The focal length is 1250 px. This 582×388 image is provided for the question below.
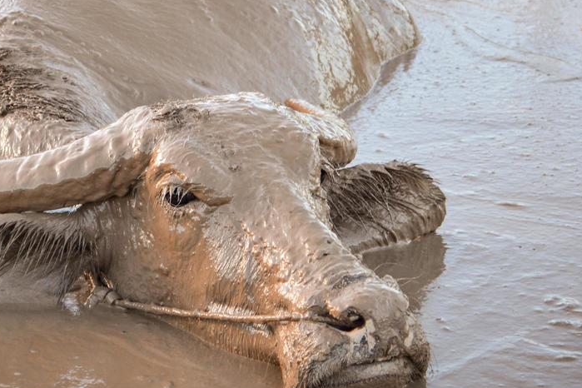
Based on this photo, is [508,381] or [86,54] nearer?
[508,381]

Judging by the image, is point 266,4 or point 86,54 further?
point 266,4

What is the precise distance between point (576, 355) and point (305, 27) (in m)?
2.41

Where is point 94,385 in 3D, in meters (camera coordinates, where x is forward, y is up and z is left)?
(3.57, -0.55, 0.56)

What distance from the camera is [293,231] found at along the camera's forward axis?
136 inches

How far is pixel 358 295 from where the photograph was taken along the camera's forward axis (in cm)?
322

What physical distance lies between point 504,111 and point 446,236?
4.70 ft

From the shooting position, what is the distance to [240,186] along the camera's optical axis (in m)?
3.54

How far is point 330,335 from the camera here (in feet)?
10.7

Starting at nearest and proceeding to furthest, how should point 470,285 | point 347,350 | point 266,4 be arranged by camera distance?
point 347,350 < point 470,285 < point 266,4

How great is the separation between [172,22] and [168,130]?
5.06ft

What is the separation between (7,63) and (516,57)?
115 inches

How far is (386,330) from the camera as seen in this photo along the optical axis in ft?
10.6

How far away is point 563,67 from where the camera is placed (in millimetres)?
6273

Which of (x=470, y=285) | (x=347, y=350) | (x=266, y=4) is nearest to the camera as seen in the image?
(x=347, y=350)

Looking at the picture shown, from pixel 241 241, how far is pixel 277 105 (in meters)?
0.52

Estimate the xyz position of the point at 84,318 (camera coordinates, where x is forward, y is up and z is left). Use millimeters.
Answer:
(3871, -389, 644)

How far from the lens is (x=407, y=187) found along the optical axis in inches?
168

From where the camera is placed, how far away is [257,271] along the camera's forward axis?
348cm

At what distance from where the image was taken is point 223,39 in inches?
204

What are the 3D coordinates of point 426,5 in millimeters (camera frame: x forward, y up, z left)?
(7293, 1100, -789)

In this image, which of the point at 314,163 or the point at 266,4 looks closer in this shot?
the point at 314,163

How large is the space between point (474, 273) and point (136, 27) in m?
1.70
